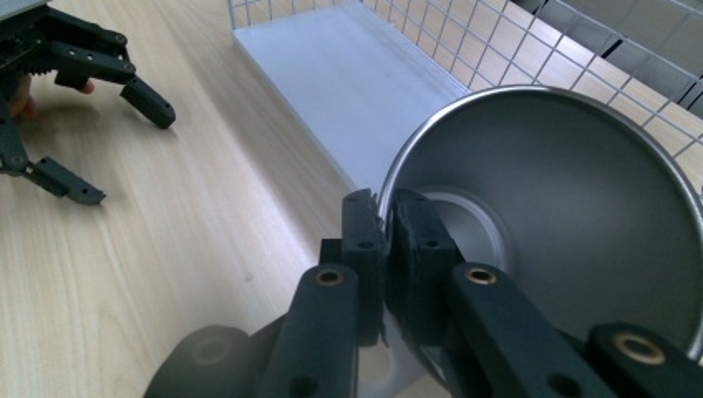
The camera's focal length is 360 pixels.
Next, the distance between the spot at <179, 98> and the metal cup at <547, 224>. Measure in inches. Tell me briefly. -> Straight line: 11.8 inches.
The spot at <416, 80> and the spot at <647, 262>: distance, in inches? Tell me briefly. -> I'd say 10.2 inches.
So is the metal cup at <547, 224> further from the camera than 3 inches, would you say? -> Yes
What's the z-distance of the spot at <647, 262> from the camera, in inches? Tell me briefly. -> The spot at <647, 262> sits about 4.4 inches away.
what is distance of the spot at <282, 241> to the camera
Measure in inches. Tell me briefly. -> Somewhere near 9.5 inches.
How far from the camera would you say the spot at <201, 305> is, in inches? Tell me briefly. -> 8.4 inches from the camera.
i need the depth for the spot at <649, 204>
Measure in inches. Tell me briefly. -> I'd estimate 4.5 inches.
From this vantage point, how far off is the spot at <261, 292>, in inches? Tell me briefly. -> 8.7 inches from the camera.
